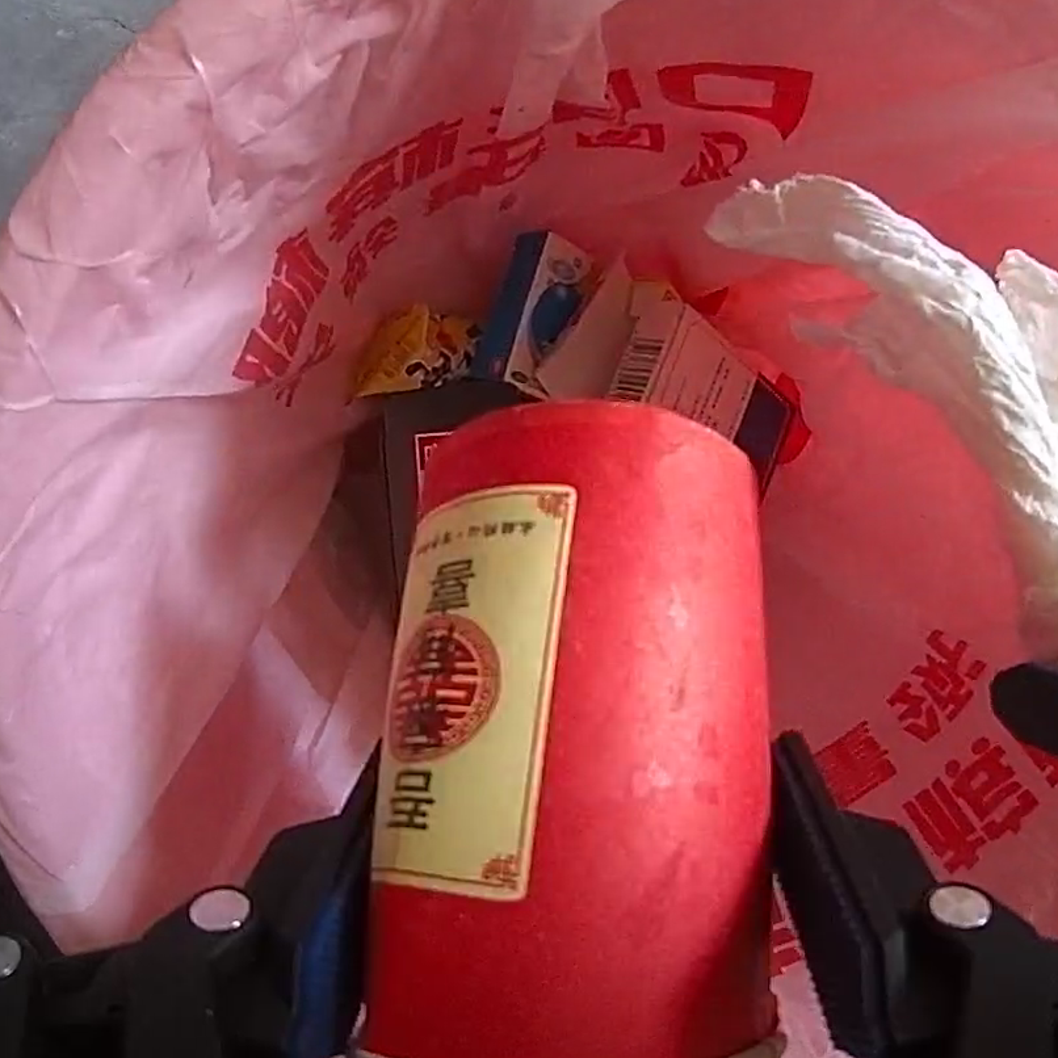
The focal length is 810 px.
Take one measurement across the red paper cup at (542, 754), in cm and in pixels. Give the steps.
True span ≈ 4.7 cm
Edge pixels: (382, 754), (768, 754)
Span in pixels = 768 − 382 = 386 px
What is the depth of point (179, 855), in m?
0.122
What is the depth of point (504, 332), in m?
0.275
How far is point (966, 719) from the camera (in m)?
0.219
